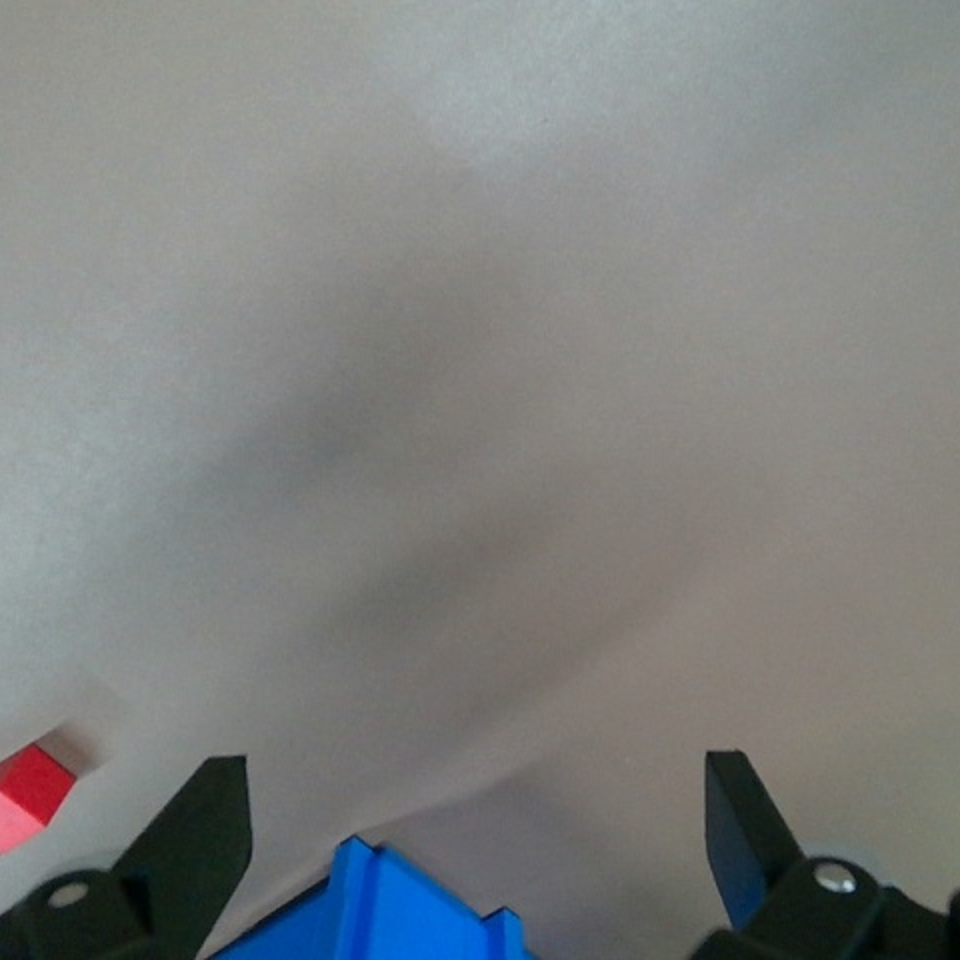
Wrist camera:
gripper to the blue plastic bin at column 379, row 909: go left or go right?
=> Left
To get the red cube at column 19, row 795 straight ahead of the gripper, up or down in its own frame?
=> Down
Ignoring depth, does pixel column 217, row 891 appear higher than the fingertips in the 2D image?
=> No
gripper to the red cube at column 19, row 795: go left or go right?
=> Left
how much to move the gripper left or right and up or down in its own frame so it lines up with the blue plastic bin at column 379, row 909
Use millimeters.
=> Left: 73 mm and down: 218 mm
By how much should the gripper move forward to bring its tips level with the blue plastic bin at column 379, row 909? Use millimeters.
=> 258 mm
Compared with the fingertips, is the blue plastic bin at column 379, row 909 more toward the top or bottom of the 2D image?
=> Bottom
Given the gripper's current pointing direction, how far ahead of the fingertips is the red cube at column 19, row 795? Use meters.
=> 0.246 m
